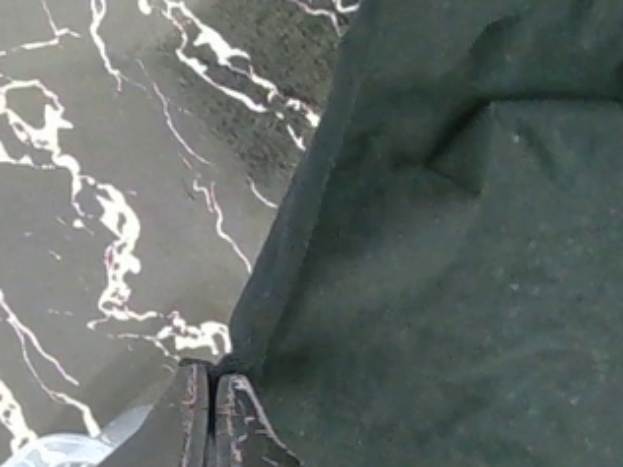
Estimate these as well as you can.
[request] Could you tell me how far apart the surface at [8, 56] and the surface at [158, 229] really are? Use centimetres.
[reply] Straight line: 10.4 centimetres.
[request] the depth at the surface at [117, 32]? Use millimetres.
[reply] Around 325 millimetres.
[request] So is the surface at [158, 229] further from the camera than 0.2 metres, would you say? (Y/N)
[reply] Y
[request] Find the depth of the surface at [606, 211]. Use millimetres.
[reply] That's 276 millimetres.
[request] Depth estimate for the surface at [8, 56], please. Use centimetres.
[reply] Somewhere near 34.0 centimetres.
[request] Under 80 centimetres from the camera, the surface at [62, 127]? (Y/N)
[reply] Y
